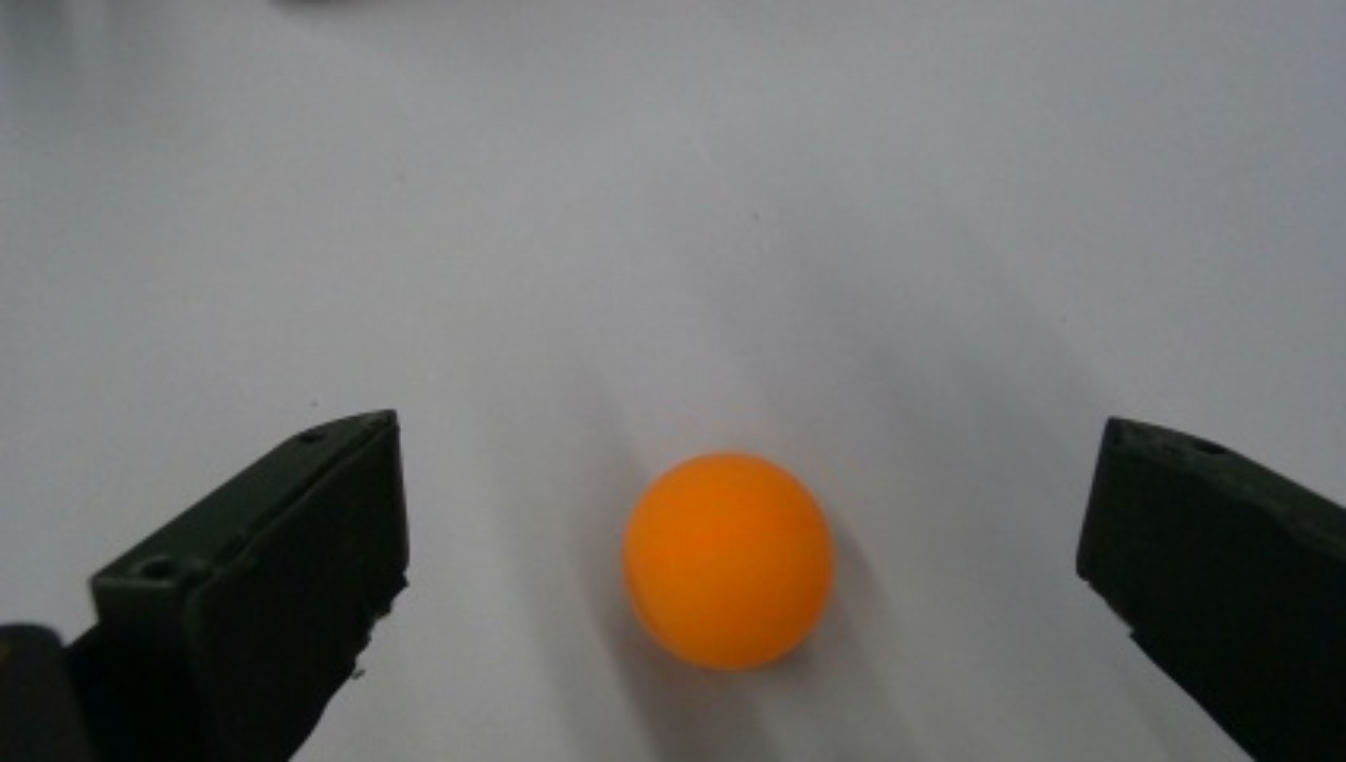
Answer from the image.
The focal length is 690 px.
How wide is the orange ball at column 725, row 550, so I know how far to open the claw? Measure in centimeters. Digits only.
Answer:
3.8
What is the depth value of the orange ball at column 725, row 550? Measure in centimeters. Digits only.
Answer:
11.7
